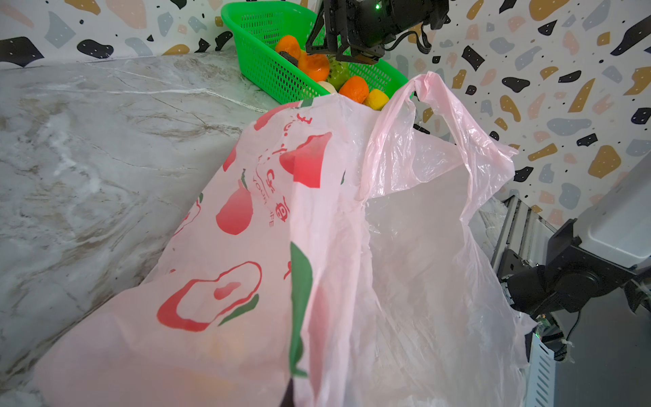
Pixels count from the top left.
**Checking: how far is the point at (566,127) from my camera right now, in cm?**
47.1

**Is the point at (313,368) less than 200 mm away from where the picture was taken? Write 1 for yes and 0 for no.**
1

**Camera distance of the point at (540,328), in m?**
0.376

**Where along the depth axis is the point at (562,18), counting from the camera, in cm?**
42.3

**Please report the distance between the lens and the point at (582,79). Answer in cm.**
43.6

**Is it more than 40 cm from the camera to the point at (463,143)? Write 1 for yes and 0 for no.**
0

